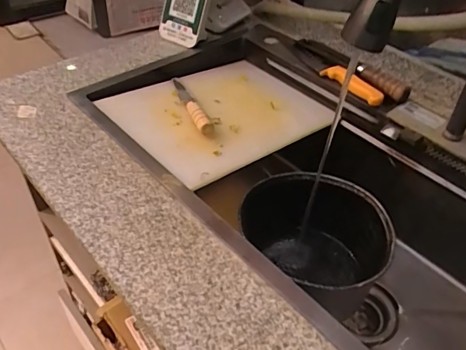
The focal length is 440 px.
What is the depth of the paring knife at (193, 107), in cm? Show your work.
Opposite edges: (173, 78), (211, 136)
True size parallel to the image plane ≈ 12.1 cm
Size in the image = √((211 - 173)² + (136 - 78)²) = 69 px
Distance from the camera = focal length · true size / size in the image = 440 · 12.1 / 69 = 77.2 cm
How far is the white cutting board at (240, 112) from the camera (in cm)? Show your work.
Opposite edges: (93, 103), (333, 115)
True size parallel to the image plane ≈ 42.9 cm
Size in the image = √((333 - 93)² + (115 - 103)²) = 240 px
Distance from the camera = focal length · true size / size in the image = 440 · 42.9 / 240 = 78.7 cm
